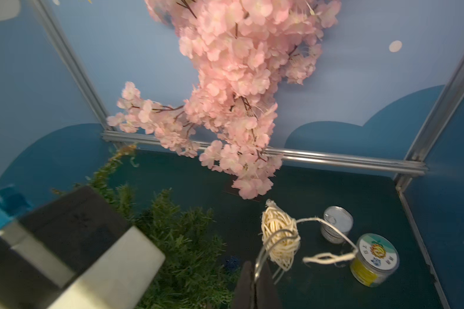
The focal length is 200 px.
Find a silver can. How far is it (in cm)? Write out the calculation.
Pixel: (337, 222)
Edge pixels: (333, 243), (341, 207)
Apparent size = √((341 - 333)² + (243 - 207)²) = 37 px
Physical size ≈ 10.0 cm
Depth = focal length × physical size / apparent size = 200 × 10.0 / 37 = 54.1 cm
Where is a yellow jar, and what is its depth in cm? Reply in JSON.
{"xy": [373, 259], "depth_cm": 44.5}
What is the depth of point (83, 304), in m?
0.071
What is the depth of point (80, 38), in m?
0.687
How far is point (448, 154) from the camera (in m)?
0.502
